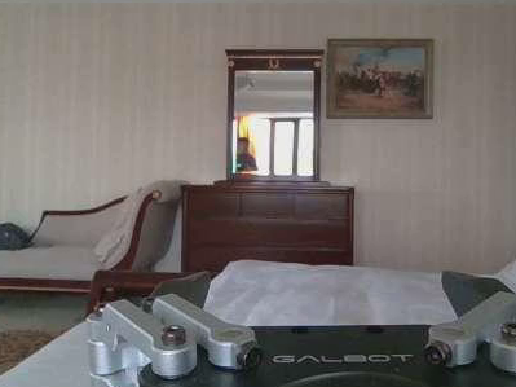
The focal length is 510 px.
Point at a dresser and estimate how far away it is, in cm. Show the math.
Pixel: (268, 224)
Endpoints: (181, 225), (353, 225)
Apparent size = 353 − 181 = 172 px
Actual size ≈ 115.6 cm
Distance = focal length × actual size / apparent size = 510 × 115.6 / 172 = 342.8 cm
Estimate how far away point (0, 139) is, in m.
3.926
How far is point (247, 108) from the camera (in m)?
3.858
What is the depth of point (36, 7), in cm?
393.7
